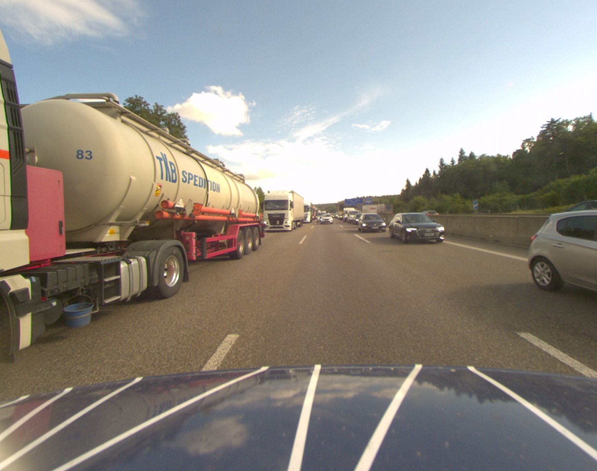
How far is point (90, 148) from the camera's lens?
4.58 m

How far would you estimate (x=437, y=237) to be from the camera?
1319cm

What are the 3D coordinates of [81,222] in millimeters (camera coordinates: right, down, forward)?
(-3225, -206, 4704)

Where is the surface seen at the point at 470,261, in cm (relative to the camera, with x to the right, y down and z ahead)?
(543, 81, 905)

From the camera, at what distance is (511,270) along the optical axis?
7.56m

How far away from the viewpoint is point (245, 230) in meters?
11.6

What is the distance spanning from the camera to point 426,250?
12052 millimetres

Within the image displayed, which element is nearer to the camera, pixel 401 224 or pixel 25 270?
pixel 25 270

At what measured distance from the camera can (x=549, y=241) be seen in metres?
5.10

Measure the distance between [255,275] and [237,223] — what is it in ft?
9.45

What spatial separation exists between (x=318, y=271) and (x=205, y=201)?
11.9 ft

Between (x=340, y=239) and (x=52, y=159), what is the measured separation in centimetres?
1506

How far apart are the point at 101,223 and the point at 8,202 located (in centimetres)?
199

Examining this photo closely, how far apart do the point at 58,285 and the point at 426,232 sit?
1293 centimetres

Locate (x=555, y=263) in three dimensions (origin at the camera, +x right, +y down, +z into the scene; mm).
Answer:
(4406, 473, 4826)

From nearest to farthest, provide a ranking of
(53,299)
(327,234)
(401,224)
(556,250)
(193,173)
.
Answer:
1. (53,299)
2. (556,250)
3. (193,173)
4. (401,224)
5. (327,234)

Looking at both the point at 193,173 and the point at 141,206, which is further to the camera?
the point at 193,173

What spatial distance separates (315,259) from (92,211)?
7378 millimetres

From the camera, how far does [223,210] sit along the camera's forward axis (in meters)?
9.76

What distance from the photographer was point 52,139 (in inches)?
177

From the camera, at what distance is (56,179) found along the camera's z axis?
4.47m

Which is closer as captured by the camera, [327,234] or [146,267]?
[146,267]

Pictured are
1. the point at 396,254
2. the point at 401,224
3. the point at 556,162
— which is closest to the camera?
the point at 396,254
